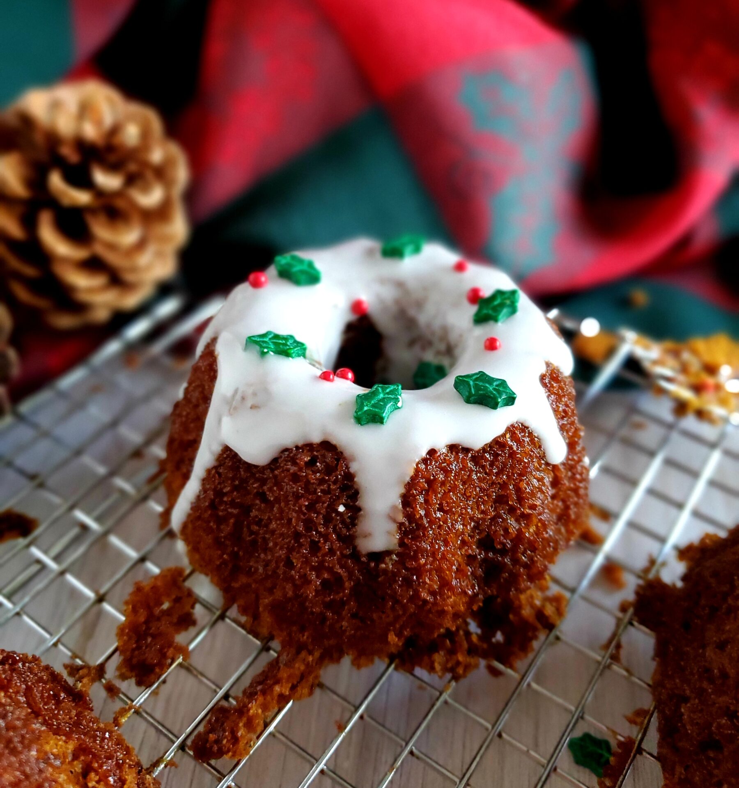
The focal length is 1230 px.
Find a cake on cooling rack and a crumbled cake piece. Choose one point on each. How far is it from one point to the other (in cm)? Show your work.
Cake on cooling rack: pixel (379, 461), depth ≈ 25.3 cm
Crumbled cake piece: pixel (257, 706), depth ≈ 25.6 cm
Gap in the image plane ≈ 5.7 cm
Depth gap = 25.6 - 25.3 = 0.3 cm
Total distance = √(gap in the image plane² + depth gap²) = √(5.7² + 0.3²) = 5.7 cm
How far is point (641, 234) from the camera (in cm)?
38.1
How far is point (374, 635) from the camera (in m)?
0.261
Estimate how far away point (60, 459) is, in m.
0.331
